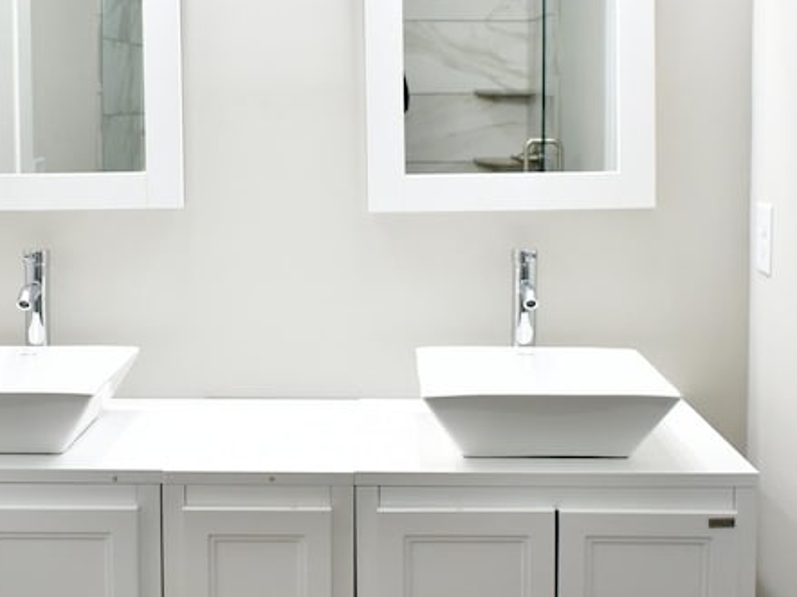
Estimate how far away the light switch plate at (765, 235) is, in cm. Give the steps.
Endpoints: (764, 201), (763, 277)
True size ≈ 14.1 cm
Size in the image = √((764 − 763)² + (277 − 201)²) = 76 px
Focal length ≈ 1200 px
Depth = focal length × true size ÷ size in the image = 1200 × 14.1 ÷ 76 = 222.6 cm
